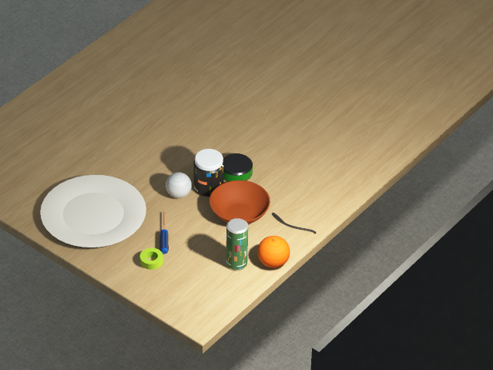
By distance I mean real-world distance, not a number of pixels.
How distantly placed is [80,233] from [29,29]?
2119 mm

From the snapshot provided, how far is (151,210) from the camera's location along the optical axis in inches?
192.11

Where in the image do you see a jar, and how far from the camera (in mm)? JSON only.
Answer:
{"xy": [208, 171], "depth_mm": 4860}

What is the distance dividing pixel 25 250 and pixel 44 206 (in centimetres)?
113.0

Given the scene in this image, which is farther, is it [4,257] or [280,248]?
[4,257]

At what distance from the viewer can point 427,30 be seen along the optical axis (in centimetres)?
544.6

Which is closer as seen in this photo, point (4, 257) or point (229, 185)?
point (229, 185)

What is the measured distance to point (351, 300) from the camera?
229.77 inches

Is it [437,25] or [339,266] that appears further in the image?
[339,266]

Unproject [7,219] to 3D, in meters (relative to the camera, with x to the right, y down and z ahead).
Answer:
(-0.606, 0.087, 4.848)

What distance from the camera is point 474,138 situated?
639.7cm

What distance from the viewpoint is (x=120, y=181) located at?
4.938 m

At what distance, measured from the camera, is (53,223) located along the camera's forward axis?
189.83 inches

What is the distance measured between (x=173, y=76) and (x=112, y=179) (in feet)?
1.516

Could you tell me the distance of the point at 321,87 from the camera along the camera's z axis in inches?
206.77

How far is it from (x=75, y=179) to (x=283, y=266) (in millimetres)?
608

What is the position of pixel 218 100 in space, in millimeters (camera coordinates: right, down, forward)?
(-76, -229, 5204)

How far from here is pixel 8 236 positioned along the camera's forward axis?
601.6 cm
